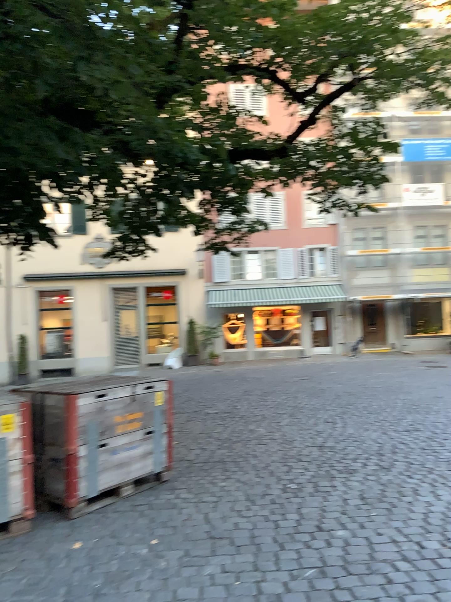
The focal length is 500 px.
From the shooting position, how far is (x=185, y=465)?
4.94 metres

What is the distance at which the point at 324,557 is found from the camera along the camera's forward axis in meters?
3.05

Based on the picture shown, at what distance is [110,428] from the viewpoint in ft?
13.6

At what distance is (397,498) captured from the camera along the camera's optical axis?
3963 mm

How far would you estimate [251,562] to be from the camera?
301 centimetres

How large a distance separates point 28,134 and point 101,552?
3126mm

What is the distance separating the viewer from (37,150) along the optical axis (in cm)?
428

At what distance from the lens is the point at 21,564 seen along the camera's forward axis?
3.07 metres

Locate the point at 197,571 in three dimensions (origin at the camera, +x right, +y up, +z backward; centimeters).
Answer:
(-16, -161, -292)

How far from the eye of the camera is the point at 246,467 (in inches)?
190

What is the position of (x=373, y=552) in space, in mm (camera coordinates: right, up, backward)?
(920, -1592, -3098)

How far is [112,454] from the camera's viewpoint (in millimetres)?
4168

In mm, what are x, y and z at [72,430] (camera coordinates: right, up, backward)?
(-1187, -1062, -3926)

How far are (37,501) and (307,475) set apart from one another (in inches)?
91.4
